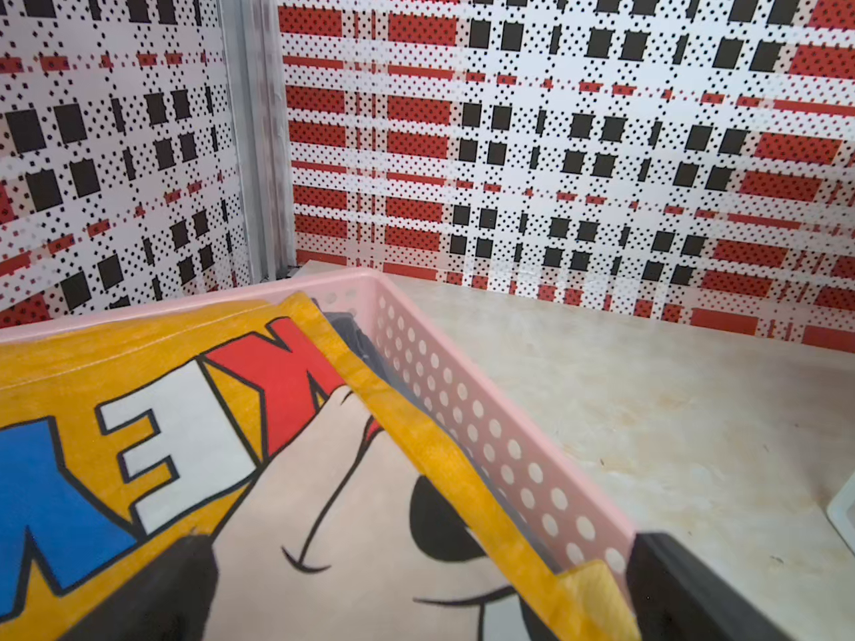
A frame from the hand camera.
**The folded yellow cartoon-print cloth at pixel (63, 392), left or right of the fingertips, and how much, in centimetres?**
That's 15.5 centimetres left.

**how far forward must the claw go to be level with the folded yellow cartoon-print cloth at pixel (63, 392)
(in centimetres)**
Roughly 9.5 centimetres.

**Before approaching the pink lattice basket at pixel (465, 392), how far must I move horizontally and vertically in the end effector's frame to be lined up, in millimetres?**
Go 25 millimetres right and 63 millimetres down.

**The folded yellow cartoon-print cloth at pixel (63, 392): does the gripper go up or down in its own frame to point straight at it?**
The gripper should go down.

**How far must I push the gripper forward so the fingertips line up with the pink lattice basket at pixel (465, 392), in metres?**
About 0.136 metres along the axis.

